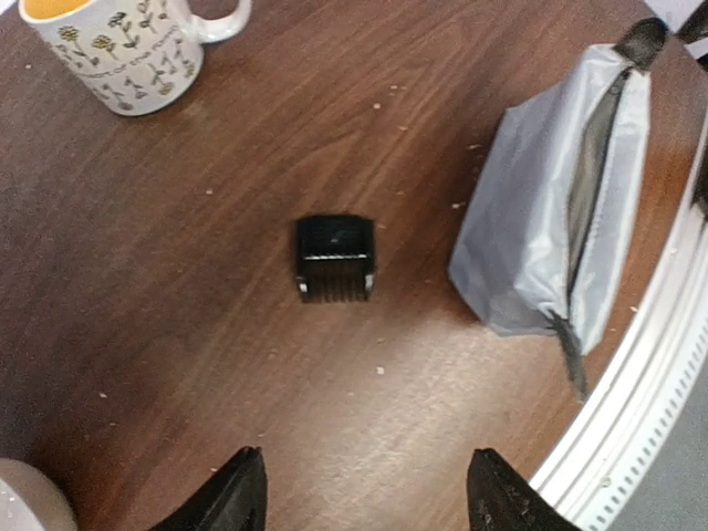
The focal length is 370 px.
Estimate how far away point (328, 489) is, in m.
0.223
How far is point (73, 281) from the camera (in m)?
0.209
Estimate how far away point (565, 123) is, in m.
0.168
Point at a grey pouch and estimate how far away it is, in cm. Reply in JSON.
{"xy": [539, 254], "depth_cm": 15.2}
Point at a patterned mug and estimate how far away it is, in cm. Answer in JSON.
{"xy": [134, 50], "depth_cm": 15.5}
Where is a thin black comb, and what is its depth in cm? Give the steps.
Location: (335, 254)
Edges: (335, 215), (335, 301)
Apparent span = 301 - 215 = 86 px
True span ~ 5.3 cm
Distance = focal length * true span / apparent span = 370 * 5.3 / 86 = 22.8 cm
